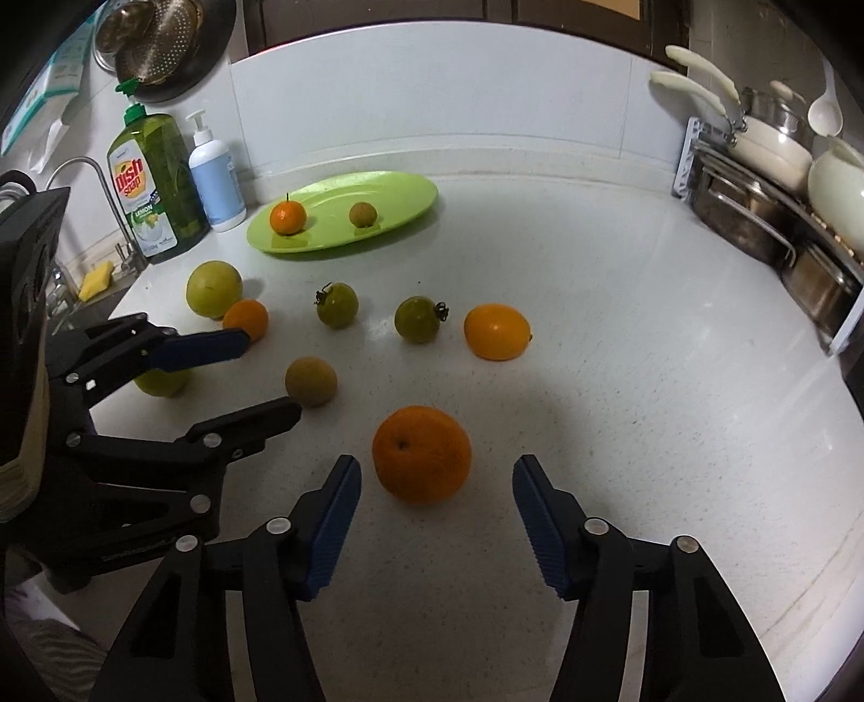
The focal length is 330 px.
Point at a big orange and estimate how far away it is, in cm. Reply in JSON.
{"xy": [421, 449], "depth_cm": 12.4}
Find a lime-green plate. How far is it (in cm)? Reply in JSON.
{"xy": [400, 198], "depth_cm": 34.7}
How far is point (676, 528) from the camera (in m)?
0.122
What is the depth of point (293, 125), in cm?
34.6
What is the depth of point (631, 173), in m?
0.416
